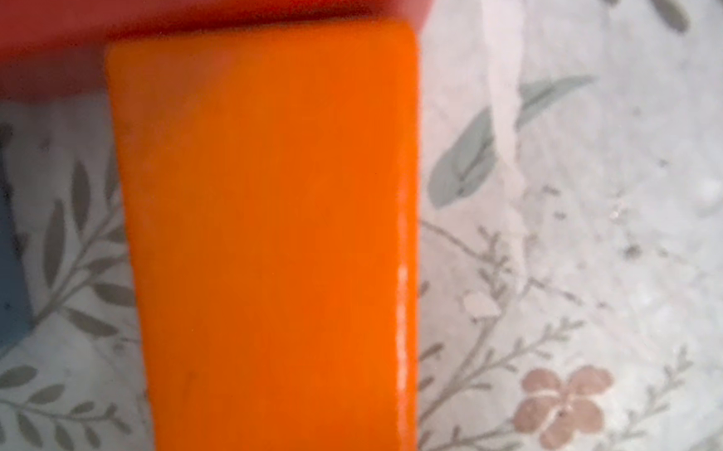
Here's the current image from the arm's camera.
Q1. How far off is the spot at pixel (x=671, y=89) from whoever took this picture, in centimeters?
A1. about 7.8 cm

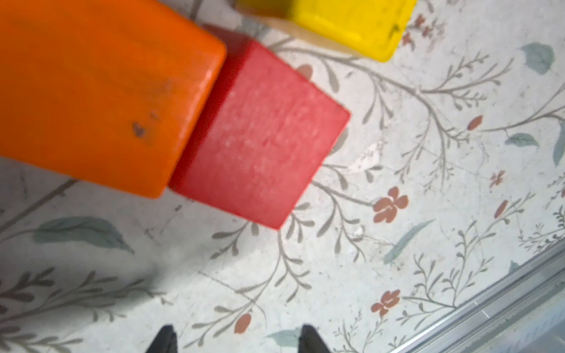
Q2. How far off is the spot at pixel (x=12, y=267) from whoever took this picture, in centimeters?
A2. about 7.2 cm

